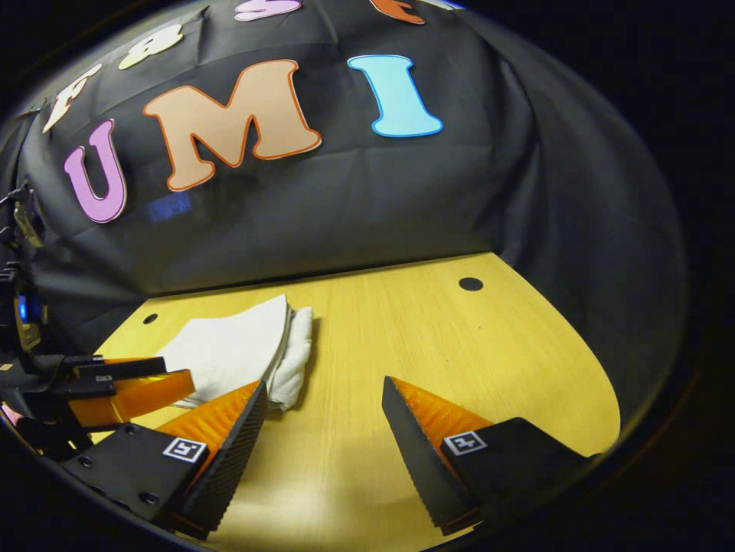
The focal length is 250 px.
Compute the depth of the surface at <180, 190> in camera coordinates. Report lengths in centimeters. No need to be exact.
~41 cm

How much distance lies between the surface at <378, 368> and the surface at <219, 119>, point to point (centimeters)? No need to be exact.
~61 cm

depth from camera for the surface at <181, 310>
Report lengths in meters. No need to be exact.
~0.53 m

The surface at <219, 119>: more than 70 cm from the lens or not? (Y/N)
N

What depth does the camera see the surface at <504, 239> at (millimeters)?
~616 mm

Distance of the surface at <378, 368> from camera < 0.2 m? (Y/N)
N

